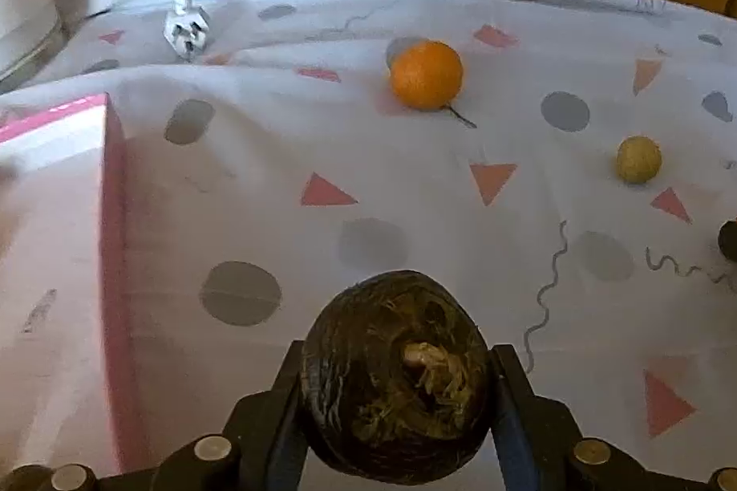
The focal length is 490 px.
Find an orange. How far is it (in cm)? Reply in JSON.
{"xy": [428, 69], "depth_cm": 25.3}
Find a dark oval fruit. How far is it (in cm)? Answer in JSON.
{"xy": [397, 391], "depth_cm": 9.0}
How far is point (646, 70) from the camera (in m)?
0.293
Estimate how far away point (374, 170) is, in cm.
23.1
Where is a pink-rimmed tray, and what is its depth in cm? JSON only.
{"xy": [27, 373], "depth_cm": 14.0}
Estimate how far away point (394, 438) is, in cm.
8.8
